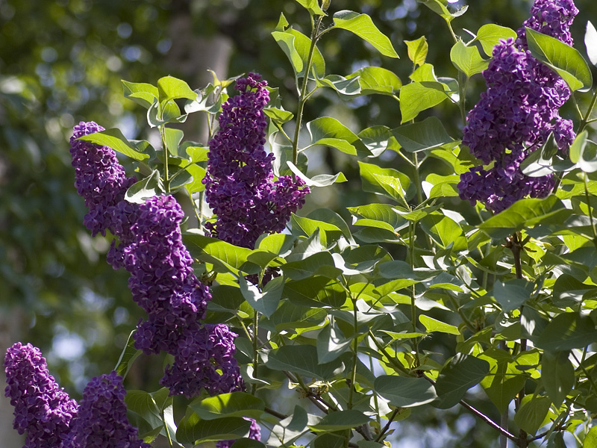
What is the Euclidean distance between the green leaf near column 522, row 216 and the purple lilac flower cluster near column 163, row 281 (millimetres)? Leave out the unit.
330
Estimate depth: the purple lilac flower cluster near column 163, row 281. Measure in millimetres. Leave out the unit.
988
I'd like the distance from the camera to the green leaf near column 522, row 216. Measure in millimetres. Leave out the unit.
944
